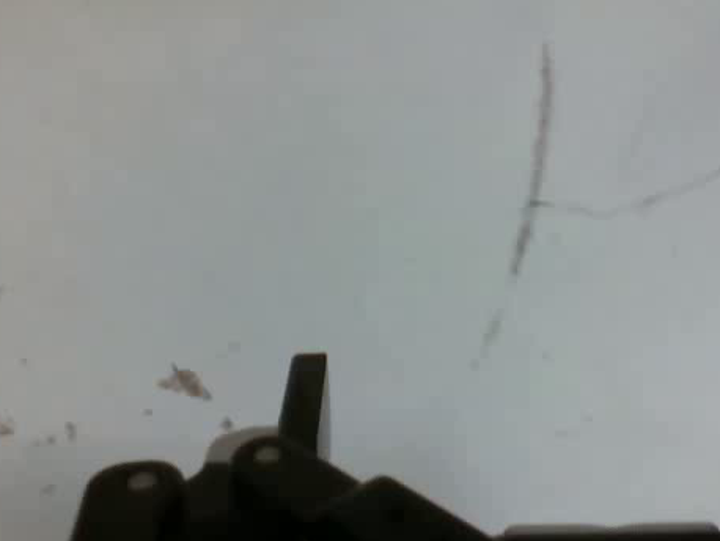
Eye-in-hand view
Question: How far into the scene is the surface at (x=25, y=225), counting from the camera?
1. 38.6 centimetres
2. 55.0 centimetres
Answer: 1. 38.6 centimetres

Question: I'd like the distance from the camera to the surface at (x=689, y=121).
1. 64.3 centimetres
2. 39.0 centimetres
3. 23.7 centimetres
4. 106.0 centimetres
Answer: 2. 39.0 centimetres

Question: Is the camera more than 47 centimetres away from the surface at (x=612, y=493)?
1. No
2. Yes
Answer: 1. No

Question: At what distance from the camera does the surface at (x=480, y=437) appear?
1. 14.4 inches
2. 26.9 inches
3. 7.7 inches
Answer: 1. 14.4 inches

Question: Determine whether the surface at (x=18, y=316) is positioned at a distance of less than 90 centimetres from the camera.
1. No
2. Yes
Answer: 2. Yes

